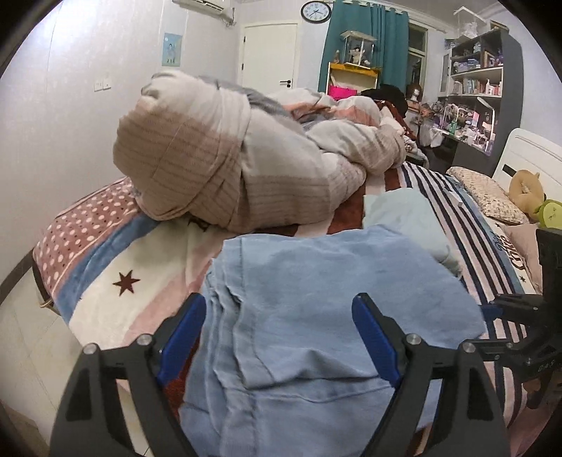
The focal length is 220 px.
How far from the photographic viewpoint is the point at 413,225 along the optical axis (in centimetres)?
37.7

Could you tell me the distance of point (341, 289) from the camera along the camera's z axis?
18.3 centimetres

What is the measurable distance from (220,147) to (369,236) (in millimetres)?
244

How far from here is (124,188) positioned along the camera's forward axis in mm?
540

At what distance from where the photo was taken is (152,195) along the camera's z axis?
11.76 inches

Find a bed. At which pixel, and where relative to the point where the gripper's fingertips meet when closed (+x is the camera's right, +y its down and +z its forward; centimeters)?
[105, 267], offset (-32.1, 2.4, 17.0)

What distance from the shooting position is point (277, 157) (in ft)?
1.165

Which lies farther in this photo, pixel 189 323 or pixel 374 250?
pixel 374 250

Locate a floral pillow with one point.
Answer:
[488, 197]

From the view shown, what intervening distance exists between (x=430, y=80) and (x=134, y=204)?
3.545m

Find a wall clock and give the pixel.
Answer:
(316, 11)

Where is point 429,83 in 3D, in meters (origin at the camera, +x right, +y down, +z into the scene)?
(2.101, -2.133, 1.884)

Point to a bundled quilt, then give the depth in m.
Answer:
(224, 169), 0.323 m

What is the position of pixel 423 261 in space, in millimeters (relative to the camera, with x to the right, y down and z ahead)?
(155, 28, 194)

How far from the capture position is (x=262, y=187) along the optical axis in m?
0.370

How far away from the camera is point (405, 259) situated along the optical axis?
0.654ft

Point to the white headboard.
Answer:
(526, 158)

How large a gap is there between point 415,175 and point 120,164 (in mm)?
1187

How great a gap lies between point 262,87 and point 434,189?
119.36 inches

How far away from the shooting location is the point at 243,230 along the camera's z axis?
1.371 feet

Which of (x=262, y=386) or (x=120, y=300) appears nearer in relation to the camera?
(x=262, y=386)

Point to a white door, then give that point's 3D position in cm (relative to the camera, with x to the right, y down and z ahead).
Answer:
(268,56), at (-16.4, -273.9, 243.5)

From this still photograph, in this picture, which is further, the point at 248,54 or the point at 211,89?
the point at 248,54
